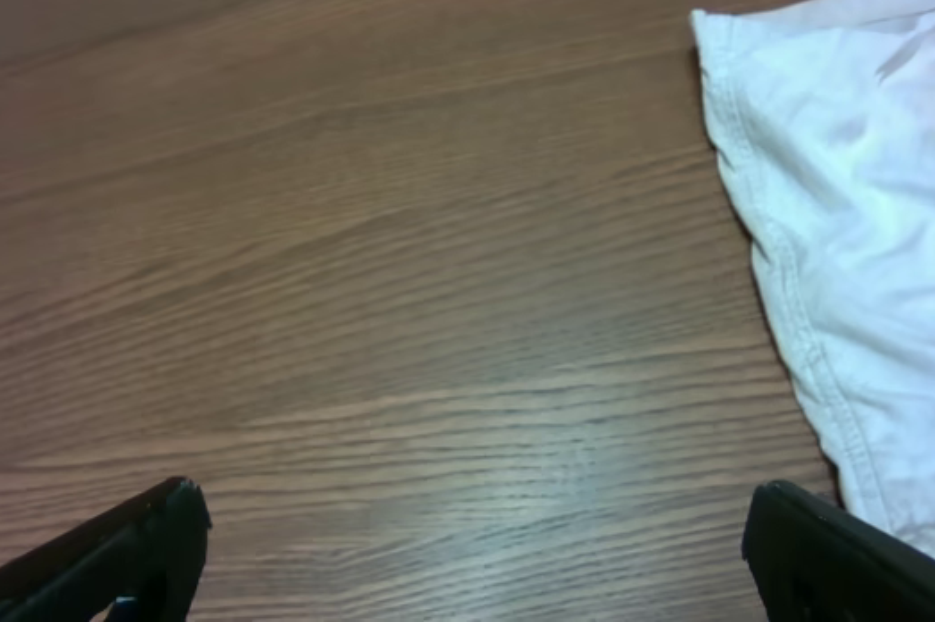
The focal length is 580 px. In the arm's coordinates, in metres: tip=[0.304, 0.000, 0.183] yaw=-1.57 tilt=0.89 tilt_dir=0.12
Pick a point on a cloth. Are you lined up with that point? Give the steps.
Cloth: at (880, 84)
Going straight down, the gripper lands at: (540, 555)
Gap right in the image ≈ 0.209 m
Gap up in the image ≈ 0.249 m
Image right, in the arm's axes = (cos(yaw), sin(yaw)) = (cos(-1.57), sin(-1.57)) = (0.001, -1.000)
Image up, in the arm's axes = (-sin(yaw), cos(yaw)) = (1.000, 0.001)
Move = gap right × image right + gap up × image up = 0.209 × (0.001, -1.000) + 0.249 × (1.000, 0.001) = (0.249, -0.209) m
New position = tip + move = (0.304, 0.000) + (0.249, -0.209) = (0.553, -0.209) m
Distance to move = √(0.249² + (-0.209)²) = 0.325 m
Lined up (within 0.02 m)? 0.325 ≥ 0.02, so no
